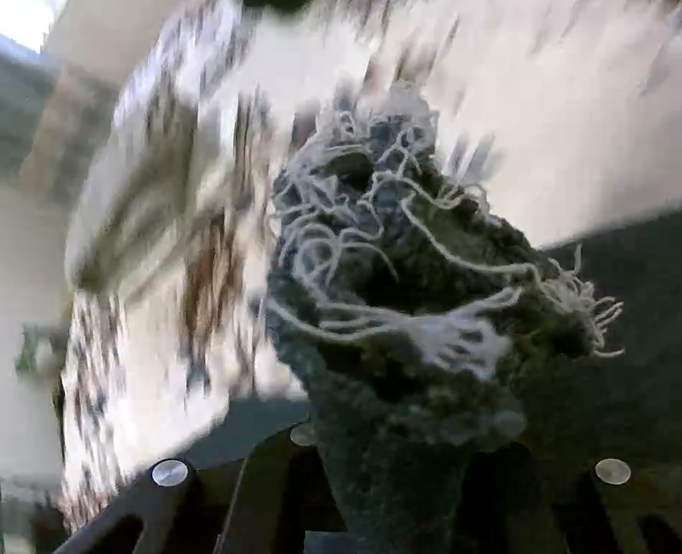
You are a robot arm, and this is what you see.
(1) Does the spot at pixel (361, 82) lie beyond 13 in of the camera?
Solution: Yep.
(2) Find the distance between the spot at pixel (166, 269) and the camera.
Solution: 27.7 in.
(3) Which would the camera see as farther away: the spot at pixel (332, 422) or the spot at pixel (87, 91)?
Solution: The spot at pixel (87, 91).
(4) I need to know: is the spot at pixel (408, 497) nearer the camera than the spot at pixel (278, 10) is?
Solution: Yep.
(5) does the spot at pixel (192, 478) sit further than 4.4 in away from the lens
Solution: Nope.
(6) Can you measure the spot at pixel (278, 10) to the spot at pixel (332, 422)?
Solution: 32.1 in.
